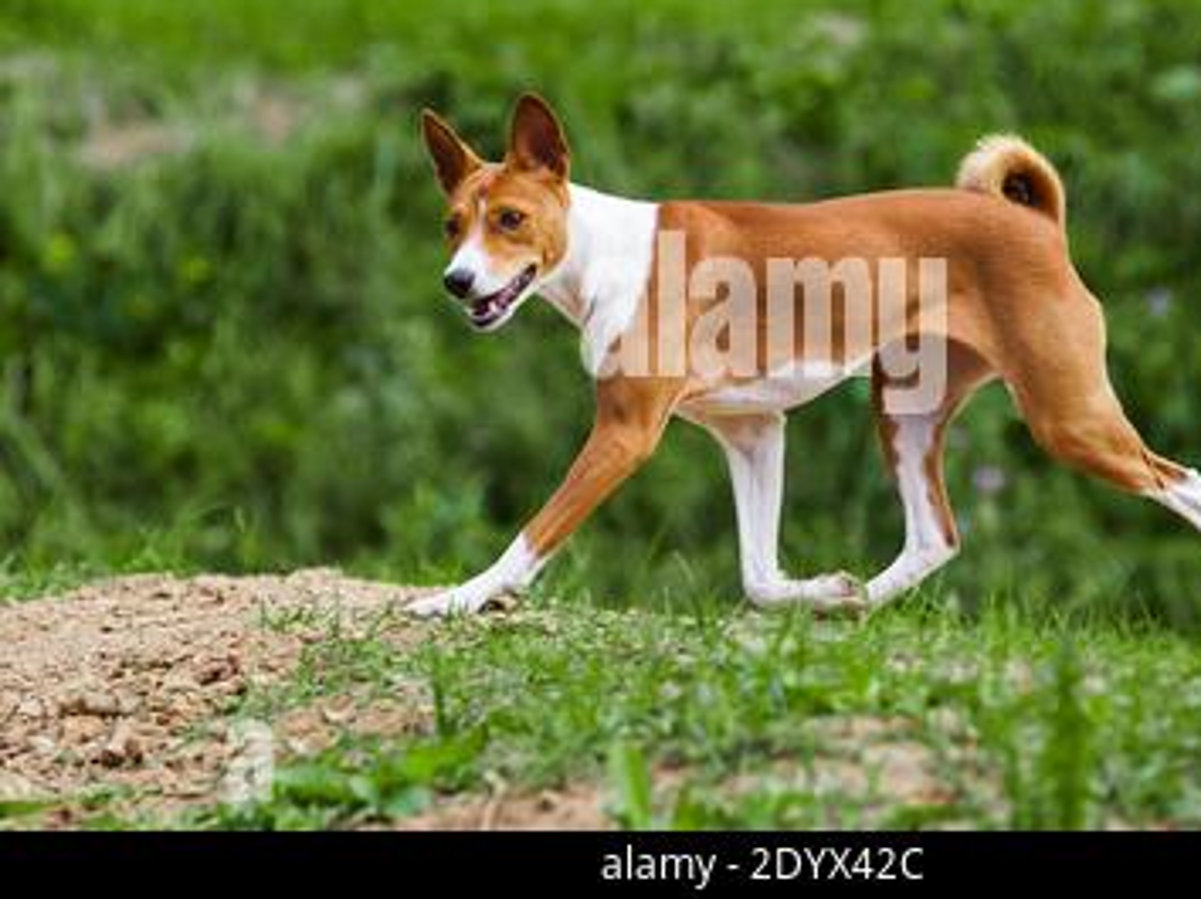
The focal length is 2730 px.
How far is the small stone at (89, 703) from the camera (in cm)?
584.0
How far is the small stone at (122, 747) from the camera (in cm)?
554.7
